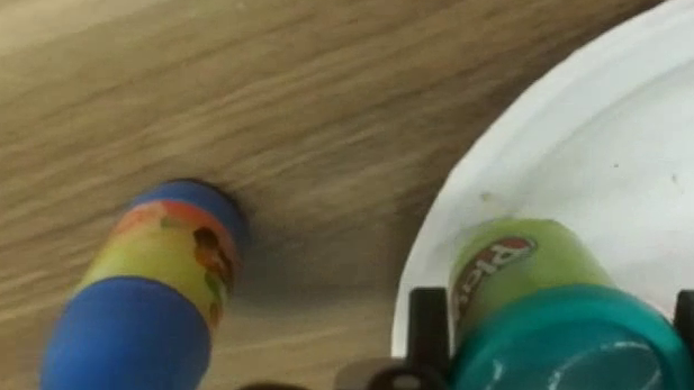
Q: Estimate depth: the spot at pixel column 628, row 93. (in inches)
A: 7 inches
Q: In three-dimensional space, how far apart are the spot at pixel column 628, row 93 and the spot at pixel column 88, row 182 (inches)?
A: 6 inches
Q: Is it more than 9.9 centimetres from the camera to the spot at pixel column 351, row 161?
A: Yes
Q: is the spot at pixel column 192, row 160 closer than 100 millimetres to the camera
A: No
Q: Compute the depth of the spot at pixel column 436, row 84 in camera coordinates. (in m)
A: 0.21 metres
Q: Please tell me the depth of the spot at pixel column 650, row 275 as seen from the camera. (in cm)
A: 23 centimetres
